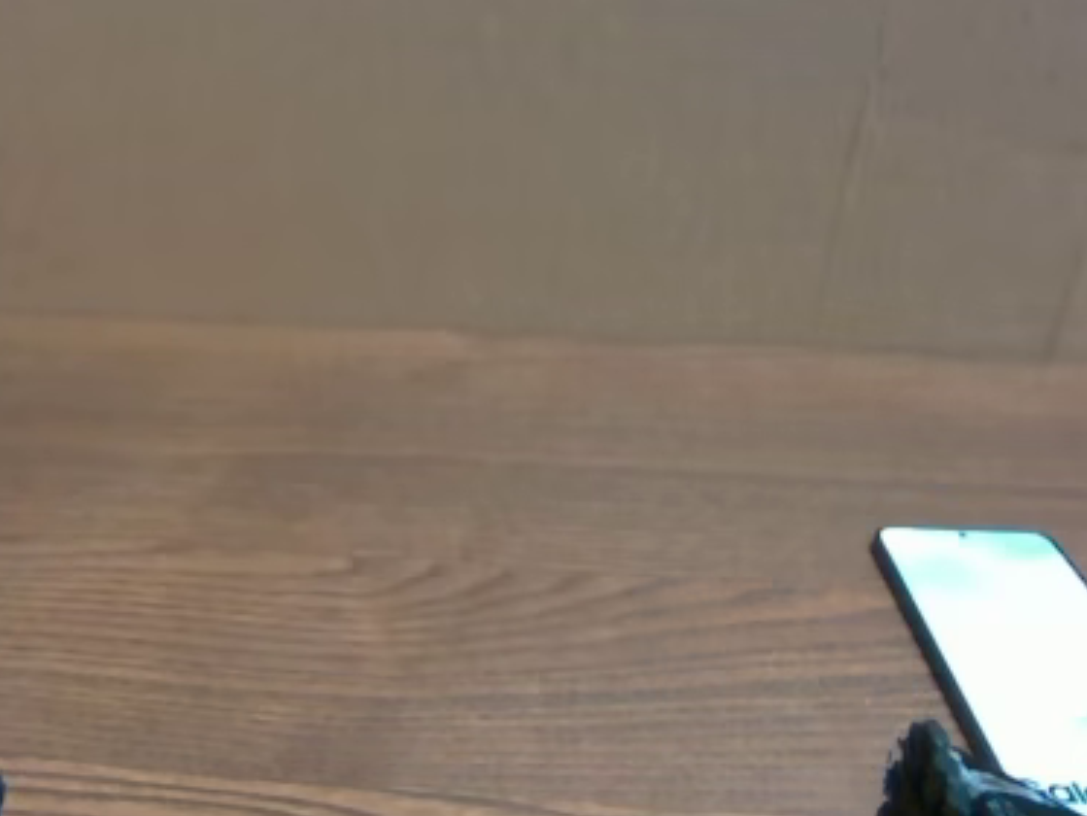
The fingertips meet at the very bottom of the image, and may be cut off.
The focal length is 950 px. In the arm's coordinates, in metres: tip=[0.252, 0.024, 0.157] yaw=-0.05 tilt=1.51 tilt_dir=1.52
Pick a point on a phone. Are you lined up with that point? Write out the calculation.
Phone: at (1076, 721)
Spot straight below the gripper: below the picture
Offset right in the picture ≈ 0.216 m
Offset up in the picture ≈ 0.166 m
Picture right, in the arm's axes = (cos(yaw), sin(yaw)) = (cos(-0.05), sin(-0.05)) = (0.999, -0.050)
Picture up, in the arm's axes = (-sin(yaw), cos(yaw)) = (0.050, 0.999)
Move = offset right · picture right + offset up · picture up = 0.216 · (0.999, -0.050) + 0.166 · (0.050, 0.999) = (0.224, 0.155) m
Target = tip + move = (0.252, 0.024) + (0.224, 0.155) = (0.476, 0.179) m
Distance to move = √(0.224² + 0.155²) = 0.272 m
Lined up (within 0.02 m)? 0.272 ≥ 0.02, so no
